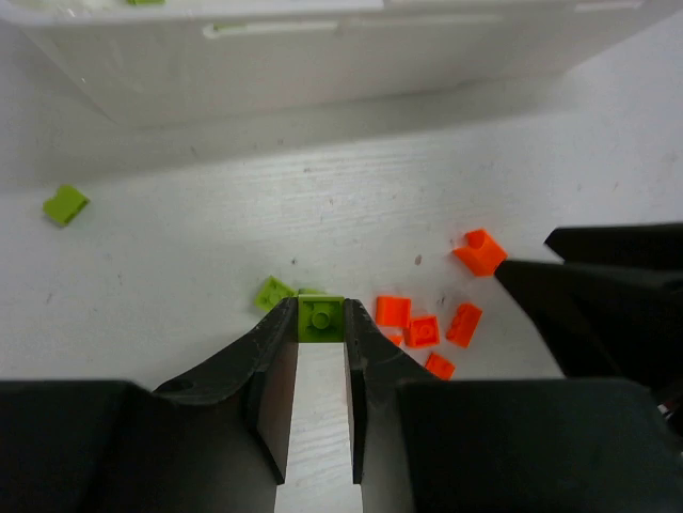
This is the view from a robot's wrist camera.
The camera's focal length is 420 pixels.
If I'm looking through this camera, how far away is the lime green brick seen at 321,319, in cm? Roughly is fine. About 14 cm.
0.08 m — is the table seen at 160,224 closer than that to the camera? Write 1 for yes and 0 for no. 0
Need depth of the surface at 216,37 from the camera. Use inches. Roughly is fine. About 5 in.
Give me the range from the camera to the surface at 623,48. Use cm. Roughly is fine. About 29 cm.
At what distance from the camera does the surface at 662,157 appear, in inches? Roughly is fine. About 12 in.
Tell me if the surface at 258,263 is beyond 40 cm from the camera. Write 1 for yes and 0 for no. 0
